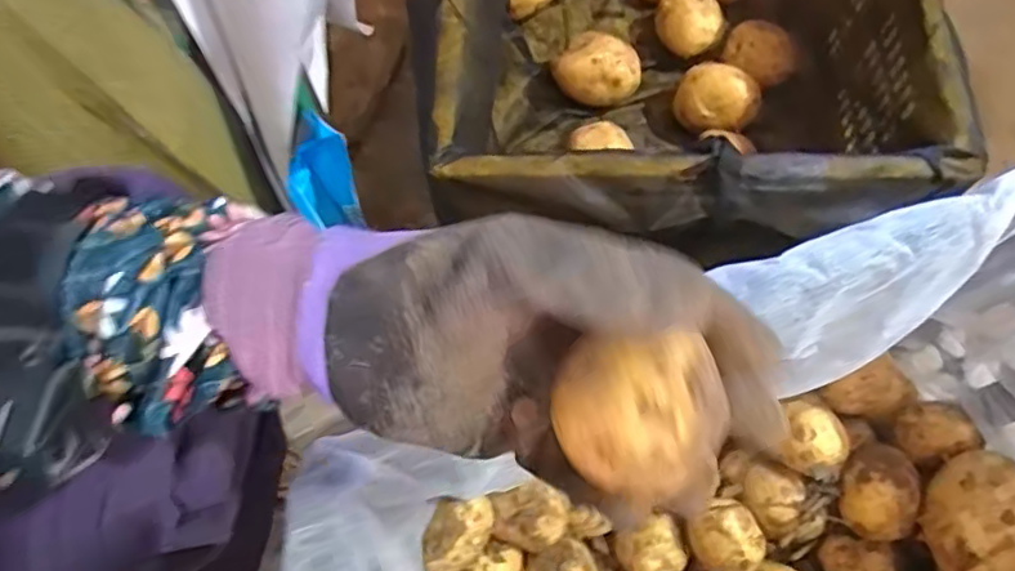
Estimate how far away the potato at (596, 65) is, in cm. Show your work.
Endpoints: (551, 70), (642, 70)
Actual size ≈ 9.4 cm
Size in the image = 642 − 551 = 91 px
Focal length ≈ 720 px
Depth = focal length × actual size / size in the image = 720 × 9.4 / 91 = 74.4 cm
